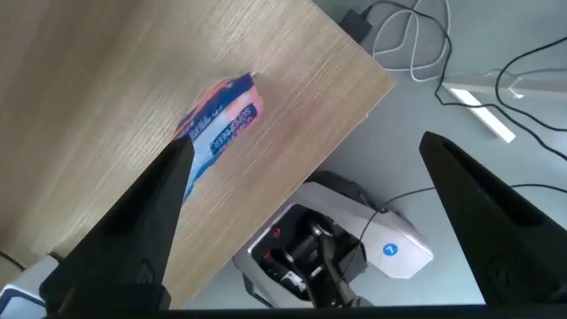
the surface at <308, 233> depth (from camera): 102.9 cm
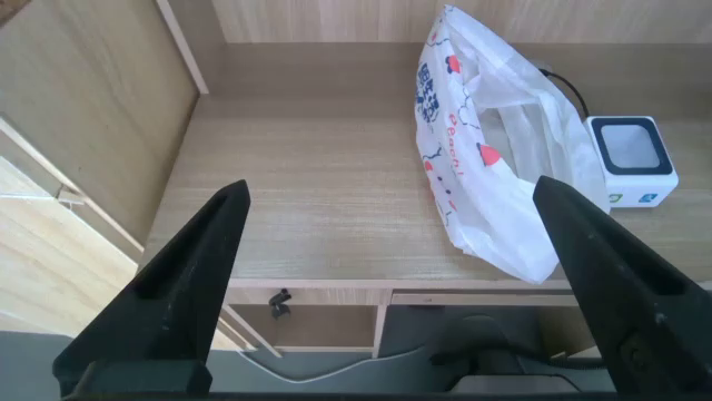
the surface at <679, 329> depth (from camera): 7.0 cm
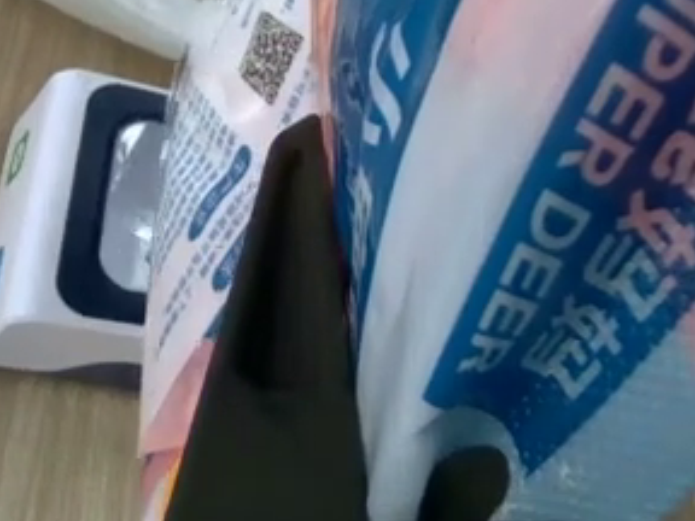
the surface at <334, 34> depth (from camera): 9.2 cm
